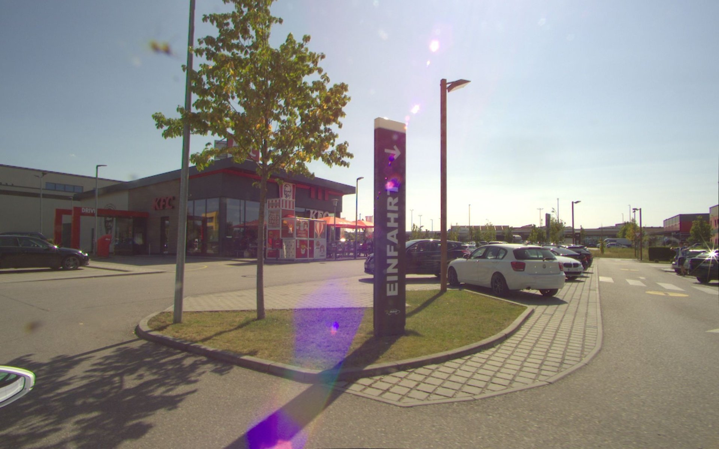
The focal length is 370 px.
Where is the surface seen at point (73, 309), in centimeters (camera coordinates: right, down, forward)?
(-583, 153, 749)

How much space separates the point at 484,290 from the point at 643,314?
14.1 feet

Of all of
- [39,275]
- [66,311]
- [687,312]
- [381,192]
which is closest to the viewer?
[381,192]

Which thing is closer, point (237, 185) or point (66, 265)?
point (66, 265)

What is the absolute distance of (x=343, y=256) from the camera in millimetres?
30800

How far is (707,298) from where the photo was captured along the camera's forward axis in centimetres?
1112

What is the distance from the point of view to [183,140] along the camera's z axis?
5977mm

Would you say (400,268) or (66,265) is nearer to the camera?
(400,268)

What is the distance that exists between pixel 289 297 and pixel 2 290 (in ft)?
24.2

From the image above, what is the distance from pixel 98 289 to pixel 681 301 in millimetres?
16295

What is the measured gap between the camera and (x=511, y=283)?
972 centimetres

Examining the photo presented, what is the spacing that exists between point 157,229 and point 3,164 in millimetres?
31521

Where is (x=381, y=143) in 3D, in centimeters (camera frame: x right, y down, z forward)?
(30, -119, 519)

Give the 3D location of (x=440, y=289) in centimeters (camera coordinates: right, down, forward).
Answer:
(254, 178, 1166)

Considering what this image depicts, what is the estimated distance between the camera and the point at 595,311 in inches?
327

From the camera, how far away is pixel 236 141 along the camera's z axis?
6525 mm

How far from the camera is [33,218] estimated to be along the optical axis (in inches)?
1704

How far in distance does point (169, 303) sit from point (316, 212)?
25837 millimetres

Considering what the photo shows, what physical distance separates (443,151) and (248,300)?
21.5ft

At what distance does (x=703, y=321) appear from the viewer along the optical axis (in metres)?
7.42

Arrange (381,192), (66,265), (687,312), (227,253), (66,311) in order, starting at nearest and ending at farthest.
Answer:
(381,192) < (66,311) < (687,312) < (66,265) < (227,253)

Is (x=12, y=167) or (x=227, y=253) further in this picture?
(x=12, y=167)

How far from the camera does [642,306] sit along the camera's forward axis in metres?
9.11
